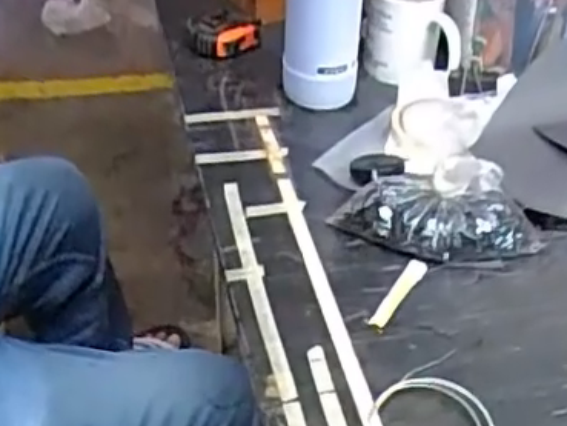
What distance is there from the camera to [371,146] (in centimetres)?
86.5

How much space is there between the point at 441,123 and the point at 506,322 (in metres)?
0.23

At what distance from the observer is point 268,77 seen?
36.83 inches

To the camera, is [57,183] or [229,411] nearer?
[229,411]

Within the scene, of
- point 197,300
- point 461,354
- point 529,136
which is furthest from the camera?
point 197,300

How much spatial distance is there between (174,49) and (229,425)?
407 mm

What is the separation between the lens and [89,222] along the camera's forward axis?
1227 mm

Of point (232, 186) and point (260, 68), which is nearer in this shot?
point (232, 186)

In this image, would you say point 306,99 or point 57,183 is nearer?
point 306,99

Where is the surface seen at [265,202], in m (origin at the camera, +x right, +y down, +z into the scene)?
(-0.016, -0.009, 0.794)

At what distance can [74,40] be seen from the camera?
8.899 feet

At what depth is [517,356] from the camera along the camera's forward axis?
2.105ft

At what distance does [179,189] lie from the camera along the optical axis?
6.842 feet

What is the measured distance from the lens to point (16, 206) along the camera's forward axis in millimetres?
1189

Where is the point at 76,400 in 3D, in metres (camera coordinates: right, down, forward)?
(-0.201, 0.183, 0.850)

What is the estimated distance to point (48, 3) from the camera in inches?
110.84

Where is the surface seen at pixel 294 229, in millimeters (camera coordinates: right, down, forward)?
(10, 16, 772)

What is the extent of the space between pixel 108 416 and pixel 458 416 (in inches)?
15.58

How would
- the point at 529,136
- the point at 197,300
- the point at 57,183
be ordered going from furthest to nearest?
the point at 197,300, the point at 57,183, the point at 529,136

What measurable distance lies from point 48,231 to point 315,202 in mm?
555

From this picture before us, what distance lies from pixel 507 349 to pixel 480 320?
0.03 metres

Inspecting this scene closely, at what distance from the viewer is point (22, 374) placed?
87.9 cm

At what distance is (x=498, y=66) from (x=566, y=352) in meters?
0.33
